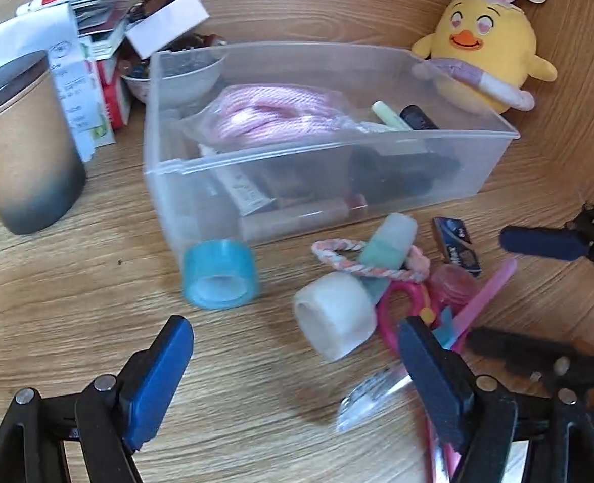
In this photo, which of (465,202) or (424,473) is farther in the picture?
(465,202)

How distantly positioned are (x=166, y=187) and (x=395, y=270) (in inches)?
4.80

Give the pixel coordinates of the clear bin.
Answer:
(174,154)

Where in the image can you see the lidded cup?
[14,148]

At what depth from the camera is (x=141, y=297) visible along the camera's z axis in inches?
6.30

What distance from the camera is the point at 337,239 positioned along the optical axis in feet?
0.65

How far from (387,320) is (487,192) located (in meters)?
0.18

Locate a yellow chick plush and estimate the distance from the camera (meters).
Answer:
(482, 49), 0.268 meters

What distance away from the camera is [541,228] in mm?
139

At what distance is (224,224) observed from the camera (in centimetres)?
15.8

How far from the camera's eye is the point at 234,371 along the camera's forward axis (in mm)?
142

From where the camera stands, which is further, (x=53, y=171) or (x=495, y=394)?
(x=53, y=171)

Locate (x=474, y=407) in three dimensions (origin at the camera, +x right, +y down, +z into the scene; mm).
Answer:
(47, 44, 63)

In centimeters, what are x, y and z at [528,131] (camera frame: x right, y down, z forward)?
(34.8, -16.3, 34.9)

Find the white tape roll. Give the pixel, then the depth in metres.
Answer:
[333, 315], 0.133 metres

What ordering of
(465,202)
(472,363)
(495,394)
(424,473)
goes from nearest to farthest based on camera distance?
(495,394)
(424,473)
(472,363)
(465,202)

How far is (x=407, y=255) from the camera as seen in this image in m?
0.18

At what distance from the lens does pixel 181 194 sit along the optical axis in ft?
0.42

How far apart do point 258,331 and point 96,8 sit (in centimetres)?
26.1

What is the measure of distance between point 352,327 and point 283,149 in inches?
3.27

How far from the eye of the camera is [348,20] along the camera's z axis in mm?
325

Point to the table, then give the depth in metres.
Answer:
(42,325), 0.136 metres
